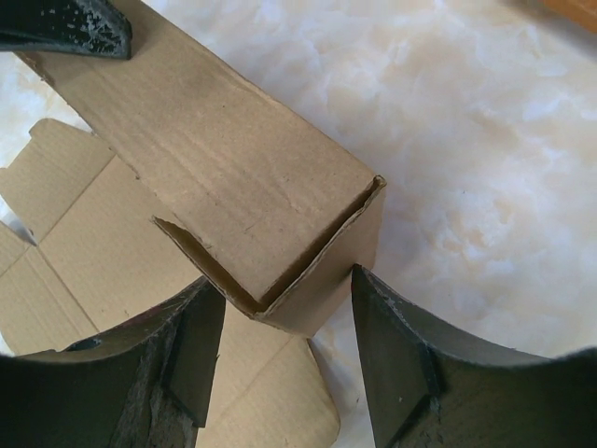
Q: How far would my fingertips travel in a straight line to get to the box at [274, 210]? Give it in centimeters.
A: 5 cm
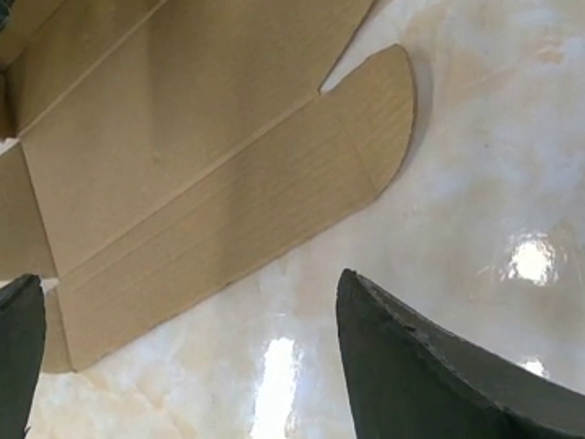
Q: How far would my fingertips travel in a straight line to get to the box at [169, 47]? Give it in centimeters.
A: 18 cm
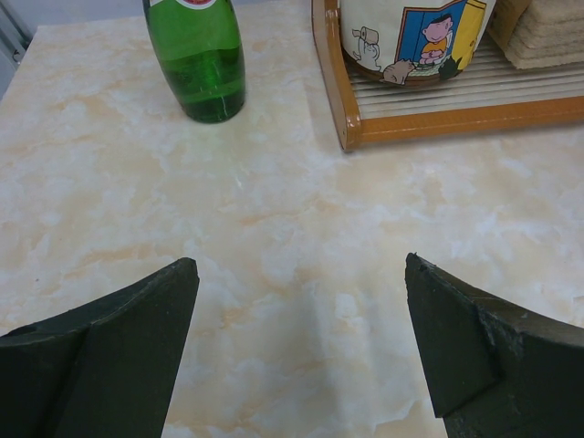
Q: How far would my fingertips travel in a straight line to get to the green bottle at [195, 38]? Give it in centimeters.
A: 19 cm
